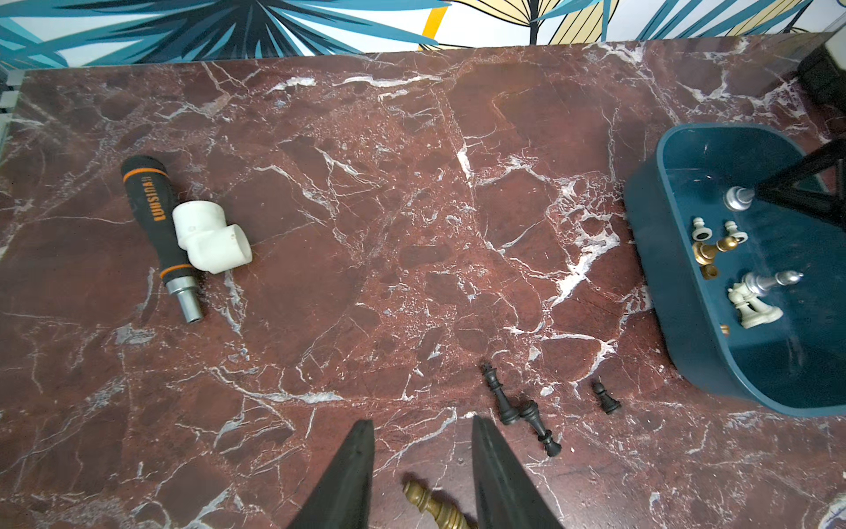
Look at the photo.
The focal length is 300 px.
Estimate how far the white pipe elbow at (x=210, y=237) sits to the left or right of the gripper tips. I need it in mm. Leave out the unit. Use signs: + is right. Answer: -179
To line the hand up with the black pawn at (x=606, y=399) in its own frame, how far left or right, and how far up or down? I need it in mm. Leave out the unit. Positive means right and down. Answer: +164, +132
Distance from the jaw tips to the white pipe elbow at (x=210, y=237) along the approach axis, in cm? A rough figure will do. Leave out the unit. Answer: 17
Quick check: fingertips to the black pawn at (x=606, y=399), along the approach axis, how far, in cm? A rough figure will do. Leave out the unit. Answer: 12
